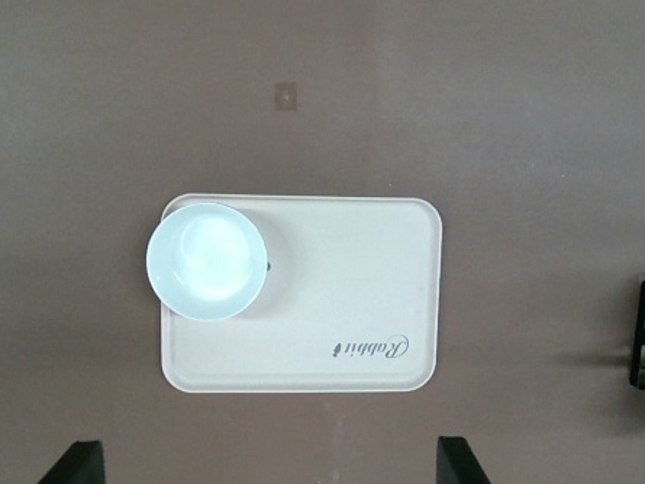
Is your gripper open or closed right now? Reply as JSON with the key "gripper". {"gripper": "open"}
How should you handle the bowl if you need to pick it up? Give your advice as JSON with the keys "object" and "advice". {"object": "bowl", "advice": "Grip it gently by the rim, lift it straight up and keep it level."}
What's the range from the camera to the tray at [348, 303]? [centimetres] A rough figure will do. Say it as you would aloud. Sixty-three centimetres.
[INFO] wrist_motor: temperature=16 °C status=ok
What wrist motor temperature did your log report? 16 °C
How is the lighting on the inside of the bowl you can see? Very bright, nearly washed out.
